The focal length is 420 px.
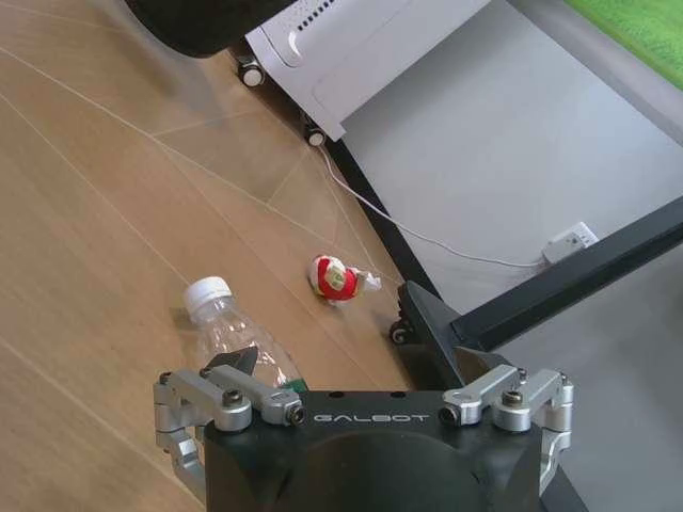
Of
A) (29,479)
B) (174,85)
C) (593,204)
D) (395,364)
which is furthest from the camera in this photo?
(593,204)

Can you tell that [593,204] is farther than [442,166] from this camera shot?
No

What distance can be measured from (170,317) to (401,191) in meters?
0.99

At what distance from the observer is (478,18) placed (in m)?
1.21

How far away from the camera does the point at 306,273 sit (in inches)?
22.03

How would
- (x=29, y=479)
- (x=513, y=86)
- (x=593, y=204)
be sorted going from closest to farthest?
(x=29, y=479)
(x=593, y=204)
(x=513, y=86)

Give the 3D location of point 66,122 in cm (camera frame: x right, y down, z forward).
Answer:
(-20.9, -10.7, 32.0)

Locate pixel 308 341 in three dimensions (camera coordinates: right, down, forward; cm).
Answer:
(-2.8, 8.8, 44.6)

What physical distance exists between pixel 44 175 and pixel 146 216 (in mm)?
80

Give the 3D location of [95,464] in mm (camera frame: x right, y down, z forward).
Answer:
(-111, 95, 190)

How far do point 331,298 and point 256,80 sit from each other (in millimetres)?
601

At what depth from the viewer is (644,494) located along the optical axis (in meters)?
0.78

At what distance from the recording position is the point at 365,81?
1016 mm

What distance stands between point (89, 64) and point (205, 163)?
0.15 metres

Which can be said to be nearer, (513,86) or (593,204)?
(593,204)

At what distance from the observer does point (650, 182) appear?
2.968ft

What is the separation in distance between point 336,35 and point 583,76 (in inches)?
25.10

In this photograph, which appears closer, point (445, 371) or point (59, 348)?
point (59, 348)

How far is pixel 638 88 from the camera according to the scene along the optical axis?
3.159ft

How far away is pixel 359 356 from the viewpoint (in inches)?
21.07

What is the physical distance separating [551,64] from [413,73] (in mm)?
388

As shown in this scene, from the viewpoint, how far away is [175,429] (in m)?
0.15

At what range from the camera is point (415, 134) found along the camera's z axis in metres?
1.23
